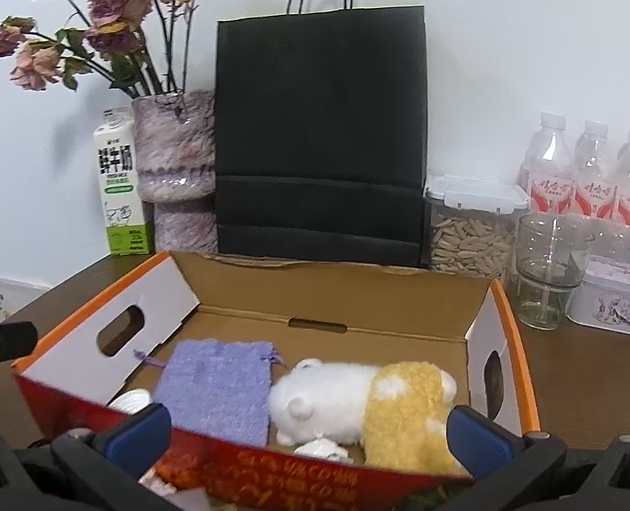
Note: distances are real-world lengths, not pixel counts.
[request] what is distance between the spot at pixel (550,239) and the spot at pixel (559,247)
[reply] About 0.6 inches
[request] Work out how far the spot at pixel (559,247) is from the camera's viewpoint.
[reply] About 16.8 inches
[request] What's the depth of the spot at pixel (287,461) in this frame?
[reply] About 7.1 inches
